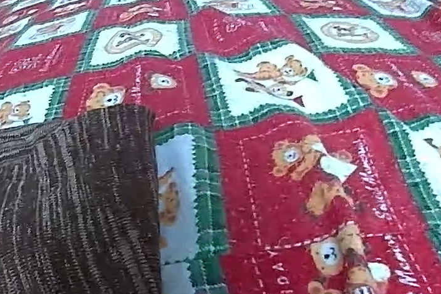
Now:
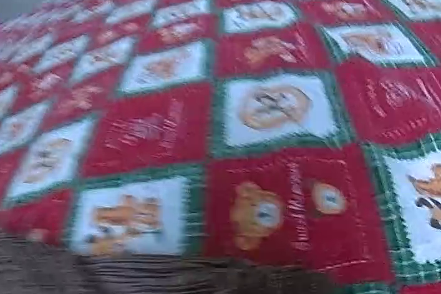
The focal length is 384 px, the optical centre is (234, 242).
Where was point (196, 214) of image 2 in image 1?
[58, 105]
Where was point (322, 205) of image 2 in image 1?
[156, 84]
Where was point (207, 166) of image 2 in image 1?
[72, 78]
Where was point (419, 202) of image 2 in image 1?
[238, 79]
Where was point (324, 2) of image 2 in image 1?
out of view
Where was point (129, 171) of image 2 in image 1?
[11, 89]
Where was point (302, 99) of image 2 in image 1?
[156, 34]
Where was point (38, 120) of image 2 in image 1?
out of view
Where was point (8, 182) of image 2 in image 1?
out of view
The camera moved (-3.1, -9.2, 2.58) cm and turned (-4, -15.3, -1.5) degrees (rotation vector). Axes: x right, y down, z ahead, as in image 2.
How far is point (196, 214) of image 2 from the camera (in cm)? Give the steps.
Same point in image 1: (58, 105)
Lens distortion: too large to triangulate
Depth: about 20.9 cm
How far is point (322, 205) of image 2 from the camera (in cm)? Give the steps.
Same point in image 1: (156, 84)
Lens distortion: too large to triangulate
Depth: about 19.3 cm
